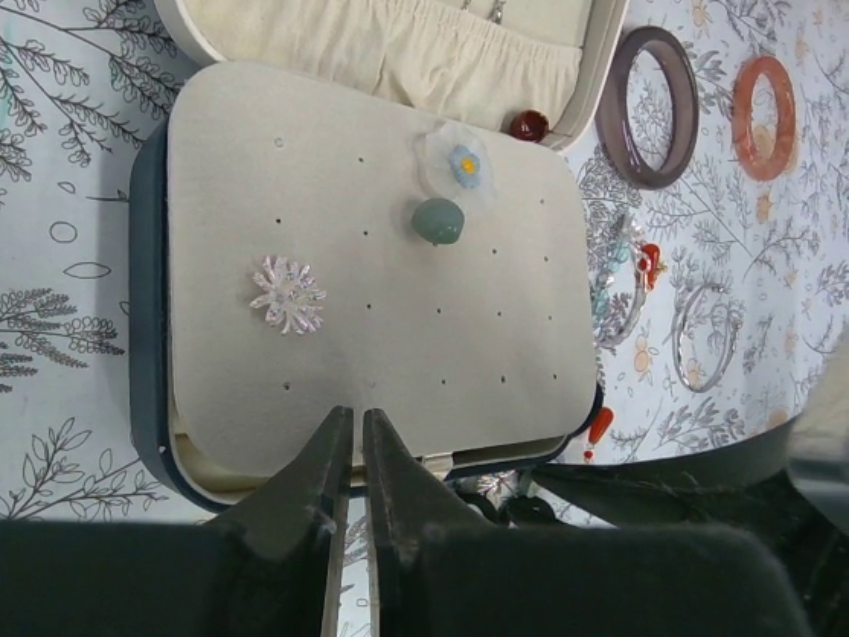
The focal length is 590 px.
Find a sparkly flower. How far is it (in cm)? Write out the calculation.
Position in the image: (291, 296)
Endpoints: (284, 334), (292, 263)
Size in pixels = √((292 - 284)² + (334 - 263)²) = 71 px
Physical size ≈ 1.8 cm
Distance from the camera = focal length · physical size / size in pixels = 590 · 1.8 / 71 = 15.0 cm
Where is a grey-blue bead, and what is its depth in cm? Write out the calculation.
Position in the image: (438, 220)
Endpoints: (415, 213), (461, 228)
Size in pixels = √((461 - 415)² + (228 - 213)²) = 48 px
Physical size ≈ 1.4 cm
Distance from the camera = focal length · physical size / size in pixels = 590 · 1.4 / 48 = 17.2 cm
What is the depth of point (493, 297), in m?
0.19
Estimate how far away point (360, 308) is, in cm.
16.3
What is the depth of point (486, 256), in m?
0.19
